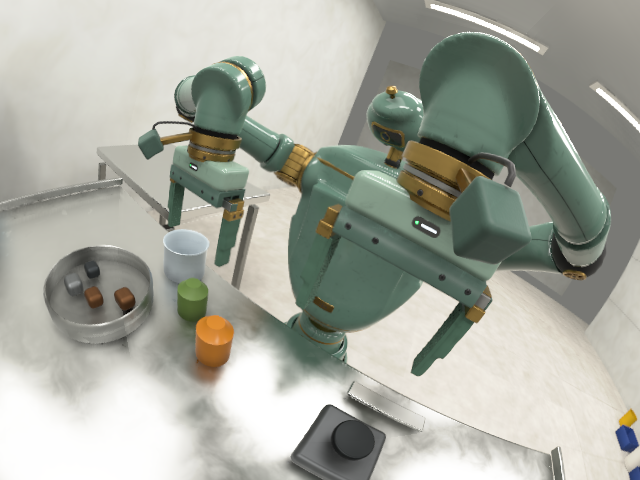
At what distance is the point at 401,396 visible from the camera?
1.558 feet

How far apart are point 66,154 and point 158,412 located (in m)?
2.165

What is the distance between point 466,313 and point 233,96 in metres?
0.299

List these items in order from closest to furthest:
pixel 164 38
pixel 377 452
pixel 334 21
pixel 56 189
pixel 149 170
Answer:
pixel 377 452 < pixel 56 189 < pixel 149 170 < pixel 164 38 < pixel 334 21

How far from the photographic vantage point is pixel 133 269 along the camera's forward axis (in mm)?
511

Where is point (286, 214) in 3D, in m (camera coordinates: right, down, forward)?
(-0.457, -0.348, 3.480)

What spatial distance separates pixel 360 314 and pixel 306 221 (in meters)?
0.275

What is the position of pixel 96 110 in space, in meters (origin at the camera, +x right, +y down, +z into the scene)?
(-1.748, -1.013, 1.285)

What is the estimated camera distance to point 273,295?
6.361ft

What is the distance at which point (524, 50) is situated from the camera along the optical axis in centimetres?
256.5

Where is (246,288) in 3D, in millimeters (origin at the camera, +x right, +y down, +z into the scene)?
(-563, 372, 1893)

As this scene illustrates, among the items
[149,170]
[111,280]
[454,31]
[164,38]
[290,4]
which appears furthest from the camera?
[454,31]

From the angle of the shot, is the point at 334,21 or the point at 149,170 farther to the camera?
the point at 334,21

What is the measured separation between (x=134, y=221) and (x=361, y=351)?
1614 mm

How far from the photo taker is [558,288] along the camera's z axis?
5.998 m

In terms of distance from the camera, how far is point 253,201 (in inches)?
50.95

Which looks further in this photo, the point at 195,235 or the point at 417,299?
the point at 417,299

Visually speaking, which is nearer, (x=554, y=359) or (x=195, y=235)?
(x=195, y=235)

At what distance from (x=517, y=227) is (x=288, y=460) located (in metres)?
0.428

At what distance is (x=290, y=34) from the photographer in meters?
2.572

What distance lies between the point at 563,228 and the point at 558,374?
153.47 inches

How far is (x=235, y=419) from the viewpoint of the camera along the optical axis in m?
0.329

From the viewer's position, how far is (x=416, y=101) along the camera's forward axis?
42.0cm
